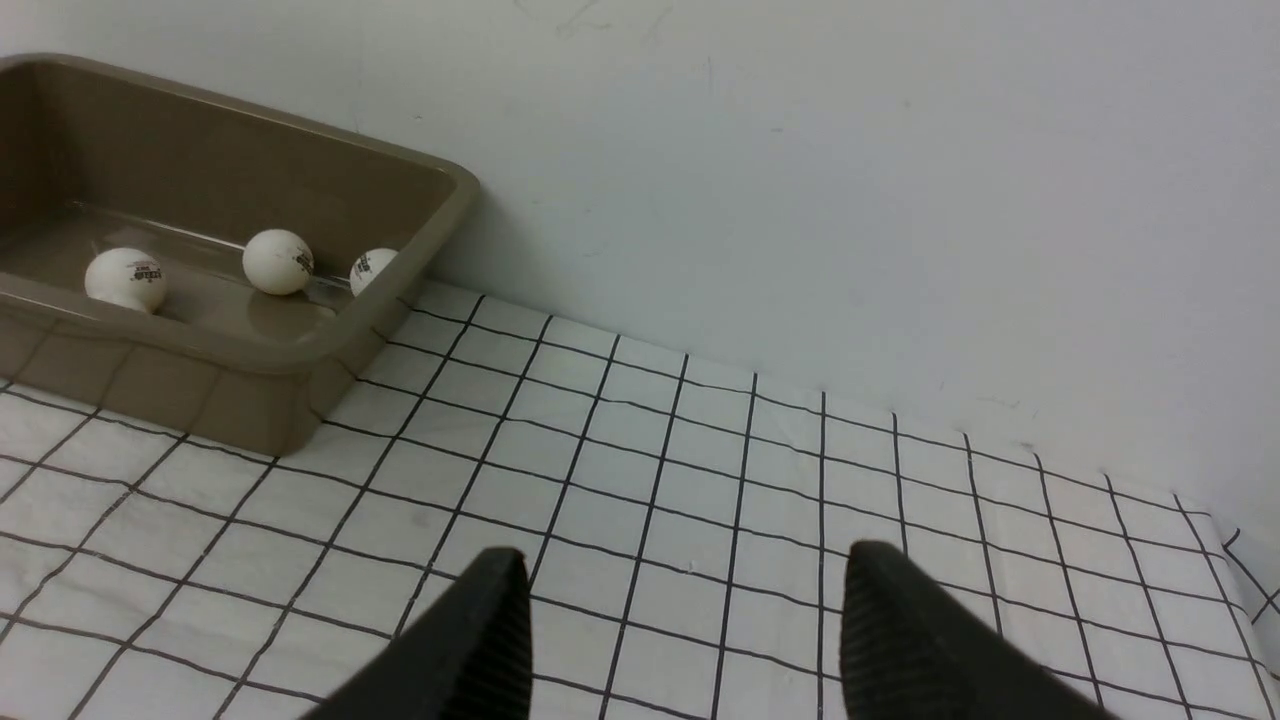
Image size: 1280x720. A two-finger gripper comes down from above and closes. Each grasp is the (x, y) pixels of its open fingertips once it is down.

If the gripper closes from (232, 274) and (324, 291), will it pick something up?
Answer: Yes

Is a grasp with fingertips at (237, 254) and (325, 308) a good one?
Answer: No

